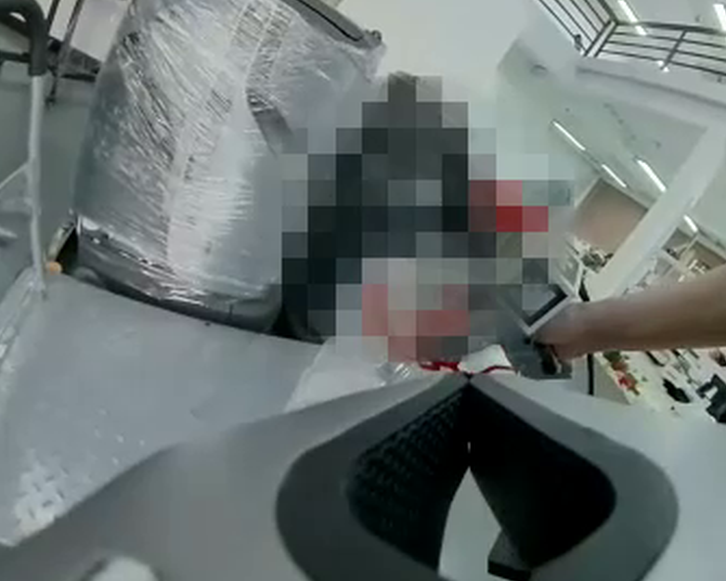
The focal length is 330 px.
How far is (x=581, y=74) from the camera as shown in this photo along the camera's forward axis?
3.055 m

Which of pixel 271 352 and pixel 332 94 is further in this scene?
pixel 271 352

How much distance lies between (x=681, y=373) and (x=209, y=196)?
3192mm

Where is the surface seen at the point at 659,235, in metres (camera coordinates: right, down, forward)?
(2.468, -0.369, 1.991)

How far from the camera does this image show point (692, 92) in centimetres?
161.0

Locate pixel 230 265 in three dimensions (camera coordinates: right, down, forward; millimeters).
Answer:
(-371, -61, 947)

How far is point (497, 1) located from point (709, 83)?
221.4 centimetres

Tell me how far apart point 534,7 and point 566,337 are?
4493 millimetres

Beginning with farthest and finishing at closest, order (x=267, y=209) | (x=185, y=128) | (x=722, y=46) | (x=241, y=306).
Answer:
1. (x=722, y=46)
2. (x=241, y=306)
3. (x=267, y=209)
4. (x=185, y=128)

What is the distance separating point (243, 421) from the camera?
82.6 cm

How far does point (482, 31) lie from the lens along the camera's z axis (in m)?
1.732

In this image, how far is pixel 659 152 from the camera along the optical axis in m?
3.398

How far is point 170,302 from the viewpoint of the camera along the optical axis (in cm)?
96.1

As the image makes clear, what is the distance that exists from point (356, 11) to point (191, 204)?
177.0cm

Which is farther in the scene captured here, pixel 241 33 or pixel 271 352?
pixel 271 352

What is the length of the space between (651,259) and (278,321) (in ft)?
9.687

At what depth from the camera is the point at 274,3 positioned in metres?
0.550

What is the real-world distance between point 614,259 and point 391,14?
2.761 m

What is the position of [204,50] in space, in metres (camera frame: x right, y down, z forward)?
(-0.376, -0.480, 0.597)

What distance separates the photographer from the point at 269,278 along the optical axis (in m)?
1.033

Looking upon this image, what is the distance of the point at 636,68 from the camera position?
219.7cm

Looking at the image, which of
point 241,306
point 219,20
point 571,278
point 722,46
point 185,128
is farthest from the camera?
point 722,46

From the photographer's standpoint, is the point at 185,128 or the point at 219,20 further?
the point at 185,128
